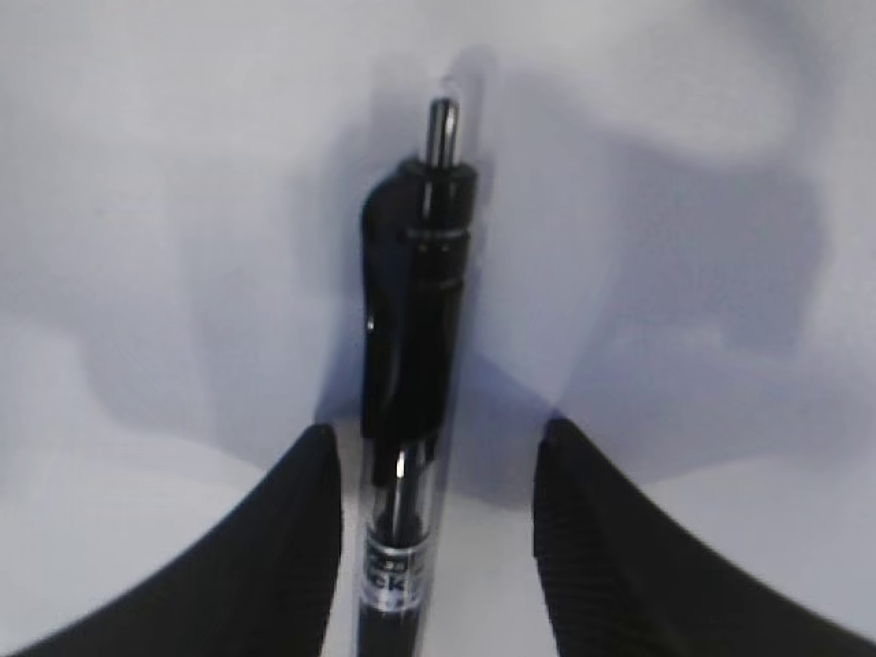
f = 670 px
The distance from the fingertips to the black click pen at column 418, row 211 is 4.9 cm.
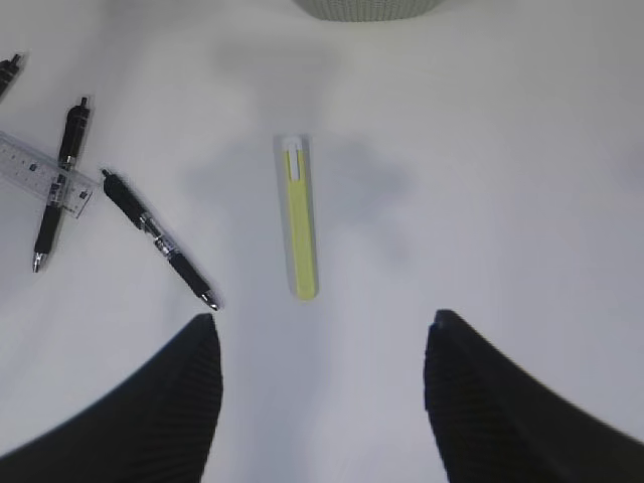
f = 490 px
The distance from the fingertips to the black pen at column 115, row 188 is 32.7 cm.
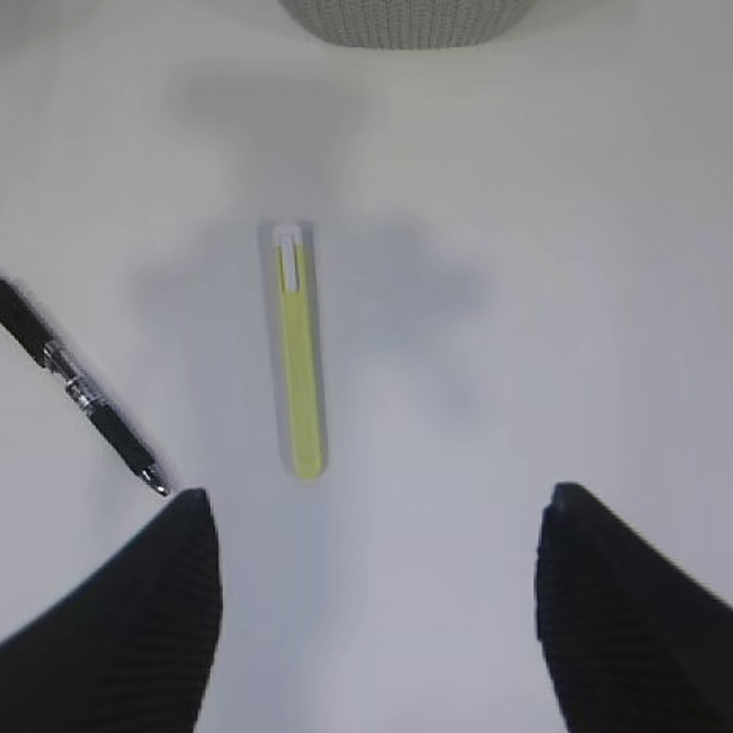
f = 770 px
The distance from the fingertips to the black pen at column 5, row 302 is 33.1 cm.
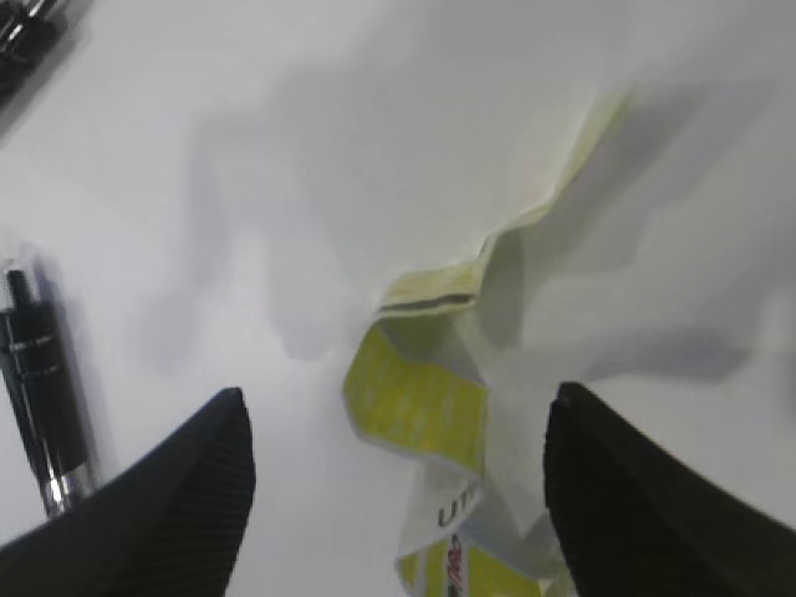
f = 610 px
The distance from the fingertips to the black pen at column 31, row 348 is 9.2 cm.
